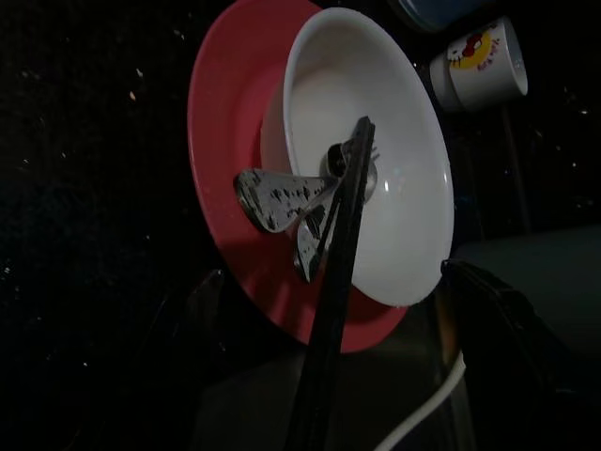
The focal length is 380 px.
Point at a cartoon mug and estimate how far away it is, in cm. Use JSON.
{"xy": [479, 65], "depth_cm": 39.2}
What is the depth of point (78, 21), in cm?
16.4
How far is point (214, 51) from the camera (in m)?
0.191
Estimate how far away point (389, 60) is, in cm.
22.2
